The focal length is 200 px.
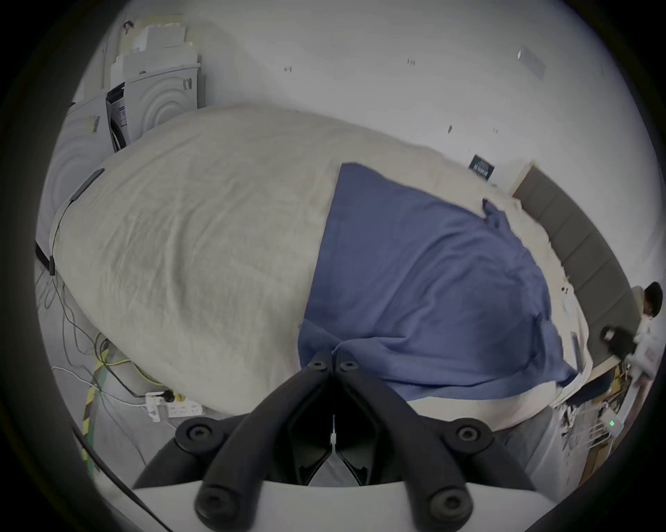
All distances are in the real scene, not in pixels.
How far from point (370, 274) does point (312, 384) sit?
0.616 feet

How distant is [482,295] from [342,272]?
0.811 feet

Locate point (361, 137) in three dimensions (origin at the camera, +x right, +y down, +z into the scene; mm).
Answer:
(107, -502, 654)

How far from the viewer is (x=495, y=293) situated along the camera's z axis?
0.283 metres

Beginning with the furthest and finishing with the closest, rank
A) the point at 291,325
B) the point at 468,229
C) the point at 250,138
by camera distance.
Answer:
the point at 250,138 → the point at 468,229 → the point at 291,325

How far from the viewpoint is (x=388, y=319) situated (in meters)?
0.211

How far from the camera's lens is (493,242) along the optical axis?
388 millimetres

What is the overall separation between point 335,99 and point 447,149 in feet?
2.329

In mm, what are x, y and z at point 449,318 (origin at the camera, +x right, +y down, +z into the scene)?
(154, 69, 227)

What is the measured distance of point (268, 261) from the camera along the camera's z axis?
0.747 feet

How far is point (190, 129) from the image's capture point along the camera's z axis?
0.482 metres

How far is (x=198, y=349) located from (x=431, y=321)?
0.857ft

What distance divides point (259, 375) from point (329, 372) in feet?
0.357

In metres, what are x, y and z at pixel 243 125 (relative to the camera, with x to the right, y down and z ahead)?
(-0.321, -0.505, 0.536)

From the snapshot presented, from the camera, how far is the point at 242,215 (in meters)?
0.264

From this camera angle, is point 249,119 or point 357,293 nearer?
point 357,293

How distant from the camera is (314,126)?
2.079ft

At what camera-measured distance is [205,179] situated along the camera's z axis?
30.1cm

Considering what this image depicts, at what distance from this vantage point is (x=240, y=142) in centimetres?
42.6

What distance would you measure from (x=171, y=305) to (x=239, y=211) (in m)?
0.167

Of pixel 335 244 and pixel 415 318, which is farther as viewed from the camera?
pixel 335 244

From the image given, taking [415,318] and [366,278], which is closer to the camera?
[415,318]

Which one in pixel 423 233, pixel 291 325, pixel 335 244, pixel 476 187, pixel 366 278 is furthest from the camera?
pixel 476 187
